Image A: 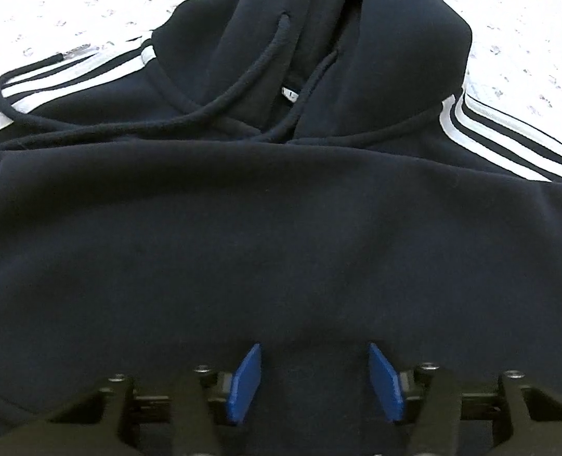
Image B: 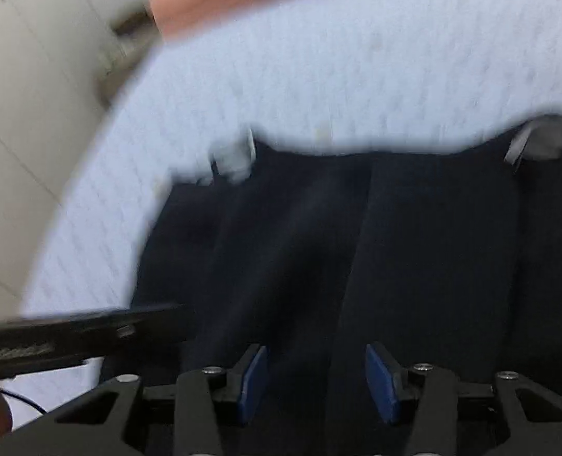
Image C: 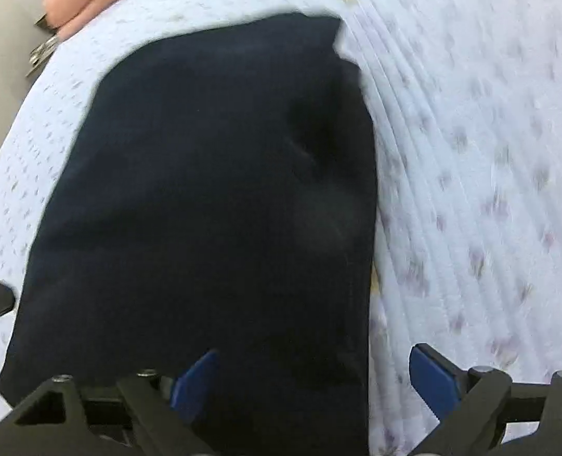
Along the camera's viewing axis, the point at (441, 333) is 20.7cm out.
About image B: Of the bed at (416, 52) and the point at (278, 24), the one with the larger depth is the point at (278, 24).
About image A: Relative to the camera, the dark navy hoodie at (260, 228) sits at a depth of 14.8cm.
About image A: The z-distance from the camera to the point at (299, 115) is 21.2cm.
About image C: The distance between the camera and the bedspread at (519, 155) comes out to 23.2cm.
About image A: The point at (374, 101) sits 20.5cm from the camera.
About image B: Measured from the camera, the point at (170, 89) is 67.6cm away.
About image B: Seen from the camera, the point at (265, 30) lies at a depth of 68.4cm.
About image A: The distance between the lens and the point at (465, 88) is 24.3cm.
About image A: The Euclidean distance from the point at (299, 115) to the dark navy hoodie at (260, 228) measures 9.2cm.
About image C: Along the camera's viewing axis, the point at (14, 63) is 138.3cm out.
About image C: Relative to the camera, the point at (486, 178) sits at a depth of 23.6cm.
